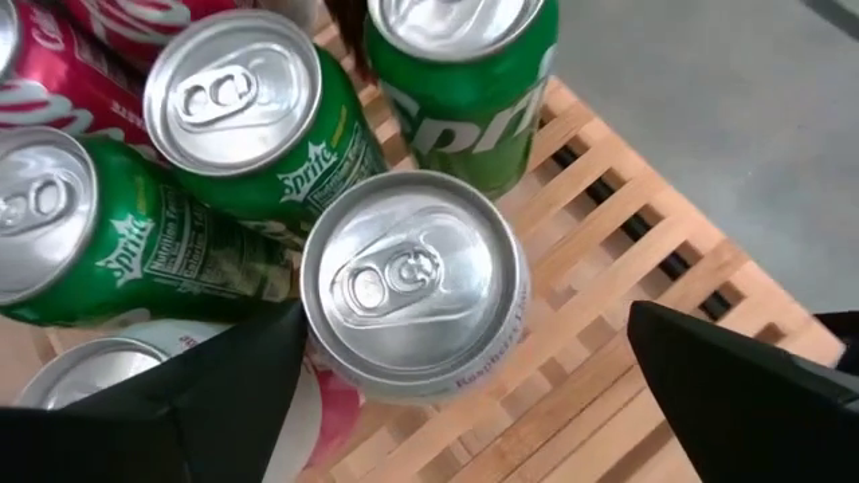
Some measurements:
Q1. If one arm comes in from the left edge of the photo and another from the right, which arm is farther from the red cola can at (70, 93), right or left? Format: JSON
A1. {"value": "right"}

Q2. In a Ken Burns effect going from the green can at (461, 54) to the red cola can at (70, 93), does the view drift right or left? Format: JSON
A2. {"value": "left"}

